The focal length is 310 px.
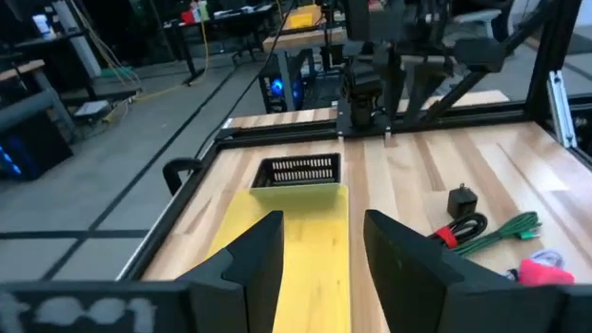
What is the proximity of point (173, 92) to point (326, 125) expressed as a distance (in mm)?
4207

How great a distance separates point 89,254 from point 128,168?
103.7 cm

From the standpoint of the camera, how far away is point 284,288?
16.50 inches

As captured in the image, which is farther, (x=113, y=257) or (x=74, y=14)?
(x=74, y=14)

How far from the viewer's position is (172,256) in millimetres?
507

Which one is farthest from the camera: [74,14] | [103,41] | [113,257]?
[103,41]

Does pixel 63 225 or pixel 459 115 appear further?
pixel 63 225

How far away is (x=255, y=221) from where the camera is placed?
540 mm

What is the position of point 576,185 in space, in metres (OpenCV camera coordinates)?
(0.446, 0.030, 0.481)

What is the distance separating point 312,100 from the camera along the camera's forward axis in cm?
259.8

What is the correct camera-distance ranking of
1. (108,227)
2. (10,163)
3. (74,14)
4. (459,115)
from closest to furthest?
(459,115) < (108,227) < (10,163) < (74,14)

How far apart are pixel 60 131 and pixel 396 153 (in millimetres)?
3905

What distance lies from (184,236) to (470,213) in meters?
0.47

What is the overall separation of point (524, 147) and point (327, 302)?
49.4 centimetres

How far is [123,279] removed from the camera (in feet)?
1.53

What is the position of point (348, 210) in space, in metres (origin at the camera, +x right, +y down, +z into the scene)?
(0.082, 0.069, 0.483)

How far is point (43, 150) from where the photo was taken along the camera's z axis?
2894 mm

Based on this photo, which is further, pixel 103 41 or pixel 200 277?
pixel 103 41

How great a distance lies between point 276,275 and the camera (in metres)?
0.09

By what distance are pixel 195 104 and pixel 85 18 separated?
6.968 ft

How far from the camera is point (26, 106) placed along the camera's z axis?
280.8 centimetres

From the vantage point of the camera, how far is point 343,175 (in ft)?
2.02

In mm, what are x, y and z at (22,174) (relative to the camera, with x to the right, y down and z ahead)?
(-2500, 70, 2813)
